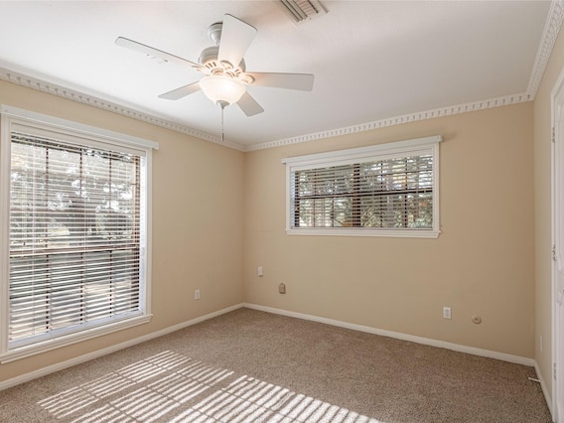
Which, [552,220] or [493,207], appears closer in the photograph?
[552,220]

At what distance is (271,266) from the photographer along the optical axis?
4492mm

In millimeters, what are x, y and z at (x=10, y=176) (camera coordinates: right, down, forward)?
(-2115, -276, 2550)

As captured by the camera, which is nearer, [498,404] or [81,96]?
[498,404]

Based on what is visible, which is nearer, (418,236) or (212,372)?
(212,372)

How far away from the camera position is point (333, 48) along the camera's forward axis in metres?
2.09

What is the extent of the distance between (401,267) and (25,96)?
3805 mm

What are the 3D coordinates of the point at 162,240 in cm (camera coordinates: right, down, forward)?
(-136, 33, 365)

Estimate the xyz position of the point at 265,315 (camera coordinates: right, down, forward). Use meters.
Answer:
(-0.22, 1.42, 4.32)

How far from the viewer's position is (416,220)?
337 cm

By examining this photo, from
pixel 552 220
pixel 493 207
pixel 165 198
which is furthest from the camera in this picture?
pixel 165 198

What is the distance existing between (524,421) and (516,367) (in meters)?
0.85

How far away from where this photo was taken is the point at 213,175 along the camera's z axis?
4.30 m

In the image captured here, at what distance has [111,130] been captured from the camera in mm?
3195

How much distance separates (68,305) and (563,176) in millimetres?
3876

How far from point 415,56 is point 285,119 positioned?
5.49 feet

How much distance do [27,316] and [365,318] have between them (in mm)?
3235

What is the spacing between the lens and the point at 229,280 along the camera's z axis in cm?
454

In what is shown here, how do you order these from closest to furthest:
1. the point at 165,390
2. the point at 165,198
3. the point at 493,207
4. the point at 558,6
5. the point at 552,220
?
1. the point at 558,6
2. the point at 552,220
3. the point at 165,390
4. the point at 493,207
5. the point at 165,198

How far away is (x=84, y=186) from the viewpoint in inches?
119

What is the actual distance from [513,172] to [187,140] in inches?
139

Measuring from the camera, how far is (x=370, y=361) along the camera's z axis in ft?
9.31

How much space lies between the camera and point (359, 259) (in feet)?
12.2
